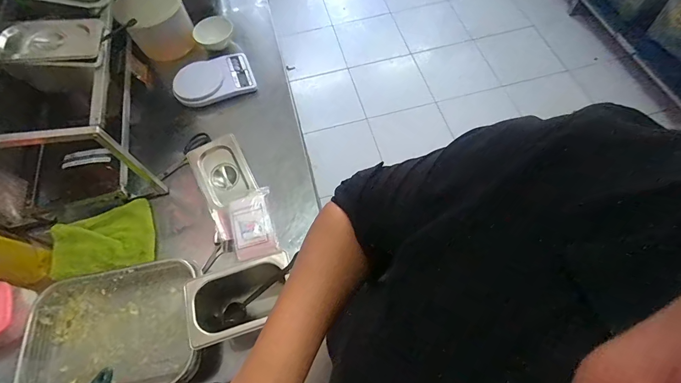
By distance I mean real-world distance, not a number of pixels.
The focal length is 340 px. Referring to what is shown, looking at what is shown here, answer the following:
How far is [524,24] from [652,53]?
0.663m

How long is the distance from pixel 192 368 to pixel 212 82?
65.0 cm

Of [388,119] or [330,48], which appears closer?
[388,119]

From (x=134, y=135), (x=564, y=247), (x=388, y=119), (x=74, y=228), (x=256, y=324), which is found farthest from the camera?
(x=388, y=119)

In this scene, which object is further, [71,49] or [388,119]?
[388,119]

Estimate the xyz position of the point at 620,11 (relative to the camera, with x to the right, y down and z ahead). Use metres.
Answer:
(1.542, -0.989, 1.859)

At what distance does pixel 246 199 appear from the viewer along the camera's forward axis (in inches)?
27.91

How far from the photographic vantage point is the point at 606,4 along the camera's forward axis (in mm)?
1747

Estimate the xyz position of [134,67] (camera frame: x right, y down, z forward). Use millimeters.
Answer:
(-544, -326, 895)

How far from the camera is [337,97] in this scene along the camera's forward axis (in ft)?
6.499

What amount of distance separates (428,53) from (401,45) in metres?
0.174

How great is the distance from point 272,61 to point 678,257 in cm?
119.2

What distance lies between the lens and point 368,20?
6.855ft

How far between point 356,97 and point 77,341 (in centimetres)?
170.0

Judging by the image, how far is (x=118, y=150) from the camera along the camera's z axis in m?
0.608

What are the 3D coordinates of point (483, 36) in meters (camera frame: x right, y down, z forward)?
(0.903, -0.975, 2.134)

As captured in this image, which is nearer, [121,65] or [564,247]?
[564,247]

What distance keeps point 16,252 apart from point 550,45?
254.2 cm

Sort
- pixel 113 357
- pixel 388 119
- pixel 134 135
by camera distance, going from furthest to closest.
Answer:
pixel 388 119 → pixel 134 135 → pixel 113 357

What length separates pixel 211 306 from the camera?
63.1 cm

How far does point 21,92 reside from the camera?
0.805 m

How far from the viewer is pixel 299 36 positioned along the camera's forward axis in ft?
6.727

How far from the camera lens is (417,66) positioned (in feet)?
6.658
